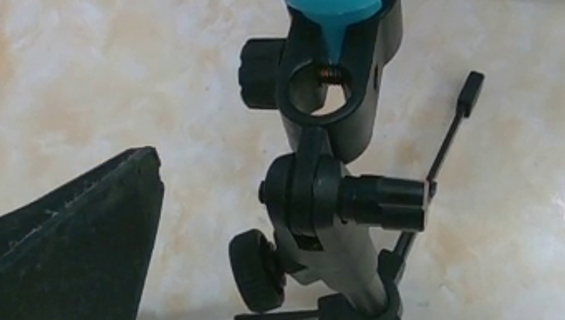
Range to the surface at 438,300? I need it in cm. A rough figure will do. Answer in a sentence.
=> The depth is 32 centimetres.
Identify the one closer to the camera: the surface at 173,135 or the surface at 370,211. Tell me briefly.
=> Should be the surface at 370,211.
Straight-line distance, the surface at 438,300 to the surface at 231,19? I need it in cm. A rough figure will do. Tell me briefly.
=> 19 centimetres
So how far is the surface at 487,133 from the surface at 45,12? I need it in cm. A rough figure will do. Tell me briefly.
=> About 26 centimetres.
